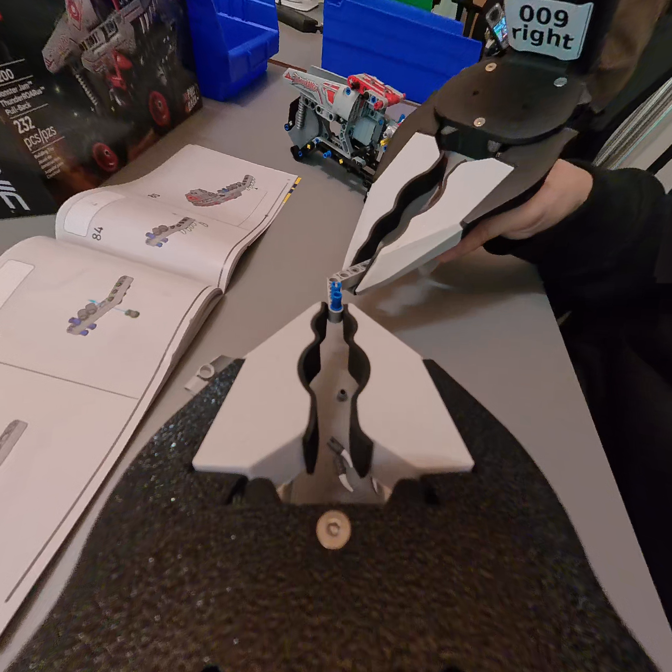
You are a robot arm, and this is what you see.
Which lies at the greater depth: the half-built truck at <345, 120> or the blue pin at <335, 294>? half-built truck
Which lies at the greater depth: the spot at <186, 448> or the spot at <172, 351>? spot at <172, 351>
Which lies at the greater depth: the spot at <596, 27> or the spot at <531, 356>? spot at <531, 356>
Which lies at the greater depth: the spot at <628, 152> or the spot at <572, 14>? spot at <628, 152>
